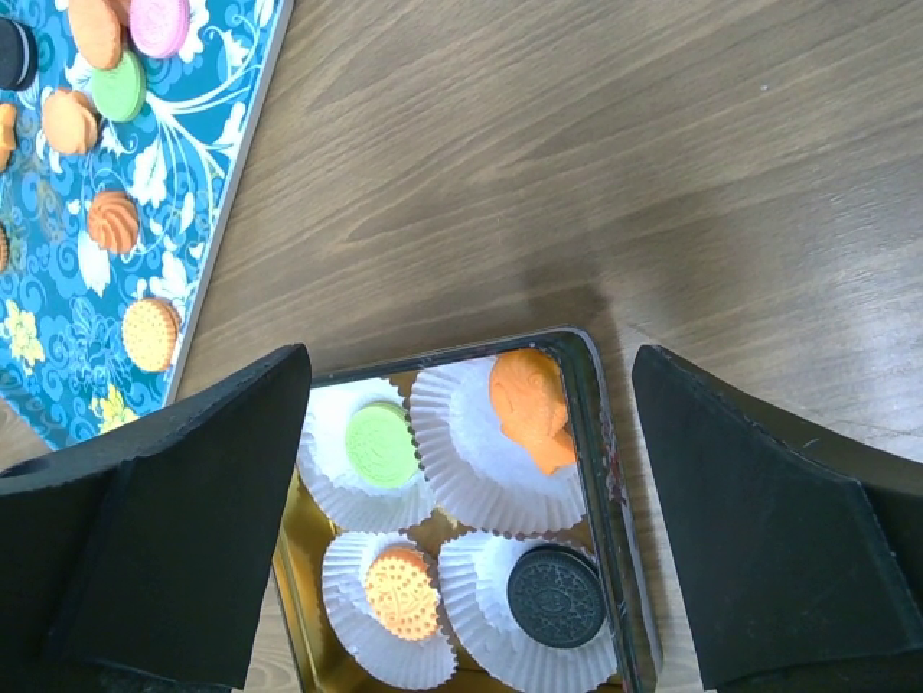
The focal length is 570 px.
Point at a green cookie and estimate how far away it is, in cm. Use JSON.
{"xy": [380, 441], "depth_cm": 28.1}
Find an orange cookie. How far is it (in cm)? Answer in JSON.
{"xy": [401, 595], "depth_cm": 28.4}
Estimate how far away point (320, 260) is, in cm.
30.0
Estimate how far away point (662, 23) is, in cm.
21.1
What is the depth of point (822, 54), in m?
0.19
